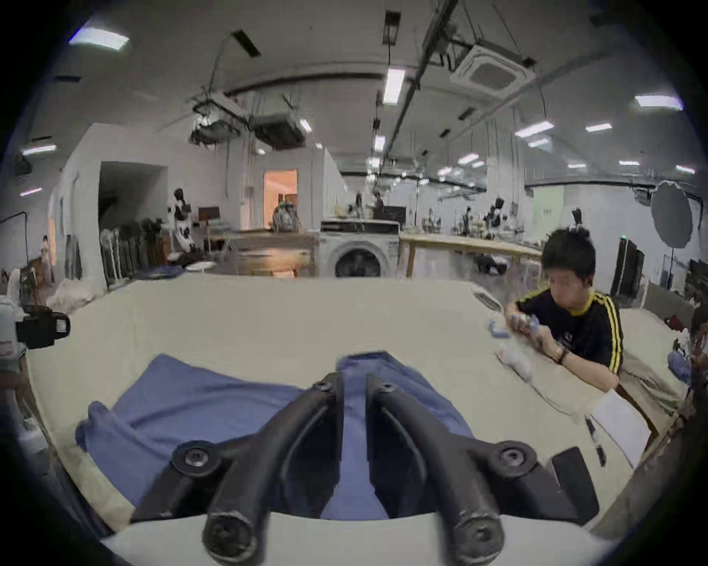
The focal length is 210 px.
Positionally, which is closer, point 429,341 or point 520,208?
point 429,341

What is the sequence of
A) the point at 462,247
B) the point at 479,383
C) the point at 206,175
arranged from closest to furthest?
the point at 479,383
the point at 462,247
the point at 206,175

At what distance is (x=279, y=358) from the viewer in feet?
1.46

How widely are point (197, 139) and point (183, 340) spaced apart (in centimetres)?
662.1

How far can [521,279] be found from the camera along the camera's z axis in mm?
3372

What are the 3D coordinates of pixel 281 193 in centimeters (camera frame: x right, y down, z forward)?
(-233.4, -290.3, 614.9)

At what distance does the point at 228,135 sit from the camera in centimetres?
430.9

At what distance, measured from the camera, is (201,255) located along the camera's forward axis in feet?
10.81

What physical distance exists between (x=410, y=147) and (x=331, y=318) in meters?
8.97

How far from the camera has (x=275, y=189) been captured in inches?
239.77

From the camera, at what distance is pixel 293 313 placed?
2.181ft

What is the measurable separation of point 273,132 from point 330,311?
19.038 feet

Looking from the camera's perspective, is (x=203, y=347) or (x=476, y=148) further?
(x=476, y=148)

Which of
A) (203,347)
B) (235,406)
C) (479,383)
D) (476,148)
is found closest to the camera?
(235,406)

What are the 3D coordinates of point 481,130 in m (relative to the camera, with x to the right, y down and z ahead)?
(4.435, -5.284, 5.102)

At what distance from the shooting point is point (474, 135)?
18.174 ft

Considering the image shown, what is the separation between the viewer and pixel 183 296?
0.70 meters

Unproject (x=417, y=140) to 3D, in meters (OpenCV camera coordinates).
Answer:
(2.585, -5.812, 7.044)

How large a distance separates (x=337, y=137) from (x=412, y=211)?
421.2 centimetres

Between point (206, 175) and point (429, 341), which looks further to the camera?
point (206, 175)

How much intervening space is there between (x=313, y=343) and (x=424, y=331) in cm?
31.5

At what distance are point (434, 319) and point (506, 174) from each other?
6919mm

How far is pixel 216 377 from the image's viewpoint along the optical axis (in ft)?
1.15
